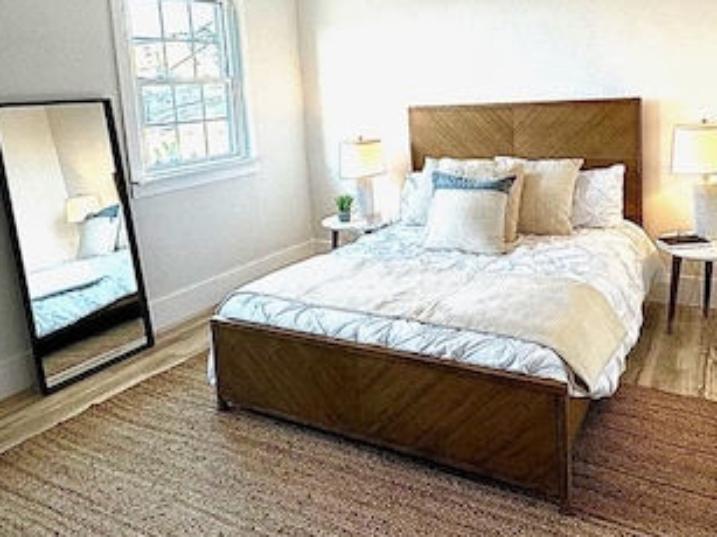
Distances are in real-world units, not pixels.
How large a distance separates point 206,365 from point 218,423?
64 centimetres

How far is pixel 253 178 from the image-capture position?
4.48 metres

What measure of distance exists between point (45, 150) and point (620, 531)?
3.07m

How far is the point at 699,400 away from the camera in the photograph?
261cm

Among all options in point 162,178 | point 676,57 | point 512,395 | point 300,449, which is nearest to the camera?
point 512,395

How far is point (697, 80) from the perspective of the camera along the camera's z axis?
3203 millimetres

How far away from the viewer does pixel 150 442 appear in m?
2.74

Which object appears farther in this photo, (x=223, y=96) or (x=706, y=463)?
(x=223, y=96)

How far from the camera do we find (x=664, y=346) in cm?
314

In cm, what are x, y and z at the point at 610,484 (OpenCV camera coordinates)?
(87, 71, 219)

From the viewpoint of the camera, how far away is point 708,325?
3.31 m

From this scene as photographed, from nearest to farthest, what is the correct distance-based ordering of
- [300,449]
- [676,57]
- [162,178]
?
[300,449] → [676,57] → [162,178]

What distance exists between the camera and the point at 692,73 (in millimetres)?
3203

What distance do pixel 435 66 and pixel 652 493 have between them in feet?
9.62

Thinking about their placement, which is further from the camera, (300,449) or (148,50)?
(148,50)

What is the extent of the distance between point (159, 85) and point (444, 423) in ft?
9.14

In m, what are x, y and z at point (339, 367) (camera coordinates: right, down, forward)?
(-0.06, 0.35, 2.45)

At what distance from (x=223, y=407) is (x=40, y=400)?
976 mm

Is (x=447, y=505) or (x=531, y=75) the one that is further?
(x=531, y=75)

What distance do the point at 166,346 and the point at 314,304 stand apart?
4.98 feet

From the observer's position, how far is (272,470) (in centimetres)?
248

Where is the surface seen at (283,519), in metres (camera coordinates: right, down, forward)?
(-0.23, 0.80, 2.22)

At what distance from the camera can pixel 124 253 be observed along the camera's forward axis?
3.60 meters
